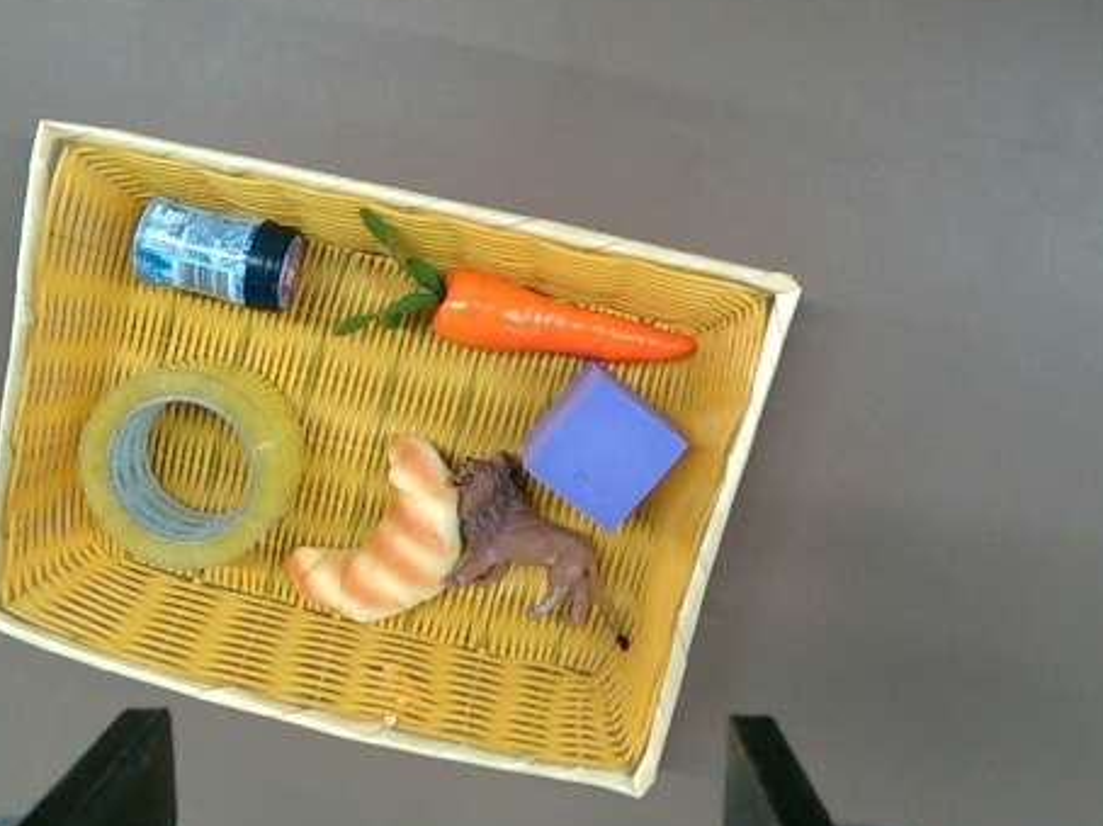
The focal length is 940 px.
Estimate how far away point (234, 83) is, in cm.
52.5
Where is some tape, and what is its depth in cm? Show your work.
Pixel: (156, 525)
Edges: (81, 470), (302, 470)
Apparent size = 302 − 81 = 221 px
Real size ≈ 11.7 cm
Distance from the camera = focal length × real size / apparent size = 940 × 11.7 / 221 = 49.8 cm
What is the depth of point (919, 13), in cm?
50.4
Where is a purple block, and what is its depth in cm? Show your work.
Pixel: (603, 445)
Edges: (551, 406), (652, 490)
Apparent size = √((652 − 551)² + (490 − 406)²) = 131 px
Real size ≈ 7.0 cm
Distance from the camera = focal length × real size / apparent size = 940 × 7.0 / 131 = 50.2 cm
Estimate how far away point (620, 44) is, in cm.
51.3
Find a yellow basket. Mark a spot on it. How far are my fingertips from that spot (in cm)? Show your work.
Where the fingertips would meet: pixel (459, 737), depth ≈ 16.4 cm
Yellow basket: pixel (470, 681), depth ≈ 54.9 cm
Ahead = object depth − fingertip depth = 54.9 − 16.4 = 38.5 cm
Right of the fingertips ≈ -1.9 cm
Down from the fingertips ≈ 10.8 cm
Total distance = √(ahead² + right² + down²) = √(38.5² + (-1.9)² + 10.8²) = 40.0 cm
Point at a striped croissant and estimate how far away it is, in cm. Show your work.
Pixel: (404, 562)
Edges: (334, 609), (449, 477)
Apparent size = √((449 − 334)² + (609 − 477)²) = 175 px
Real size ≈ 10.3 cm
Distance from the camera = focal length × real size / apparent size = 940 × 10.3 / 175 = 55.3 cm
